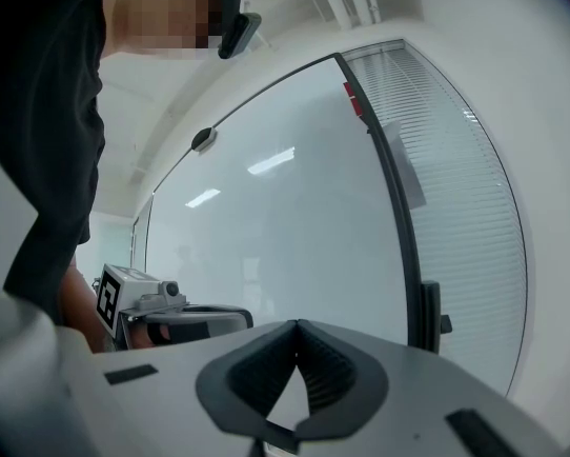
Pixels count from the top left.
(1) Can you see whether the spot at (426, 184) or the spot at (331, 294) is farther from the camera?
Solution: Of the spot at (426, 184) and the spot at (331, 294), the more distant from the viewpoint is the spot at (426, 184).
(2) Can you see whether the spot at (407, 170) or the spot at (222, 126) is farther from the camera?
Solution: Of the spot at (407, 170) and the spot at (222, 126), the more distant from the viewpoint is the spot at (222, 126).
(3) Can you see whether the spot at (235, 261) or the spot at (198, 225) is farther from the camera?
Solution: Of the spot at (235, 261) and the spot at (198, 225), the more distant from the viewpoint is the spot at (198, 225).
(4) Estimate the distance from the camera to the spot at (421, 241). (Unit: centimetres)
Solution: The spot at (421, 241) appears at a camera distance of 38.1 cm.
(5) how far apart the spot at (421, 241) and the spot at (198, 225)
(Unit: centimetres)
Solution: The real-world distance between the spot at (421, 241) and the spot at (198, 225) is approximately 67.4 cm.
